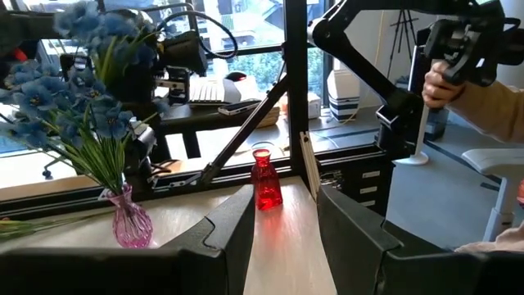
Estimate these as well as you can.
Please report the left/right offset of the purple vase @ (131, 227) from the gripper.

Best guess: 22.8 centimeters left.

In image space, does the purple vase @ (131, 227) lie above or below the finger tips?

The purple vase @ (131, 227) appears below the finger tips in the photo.

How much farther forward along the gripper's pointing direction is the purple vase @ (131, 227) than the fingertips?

Something like 26.4 centimeters.

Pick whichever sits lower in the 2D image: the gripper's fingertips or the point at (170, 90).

In the 2D image, the gripper's fingertips appear lower than the point at (170, 90).

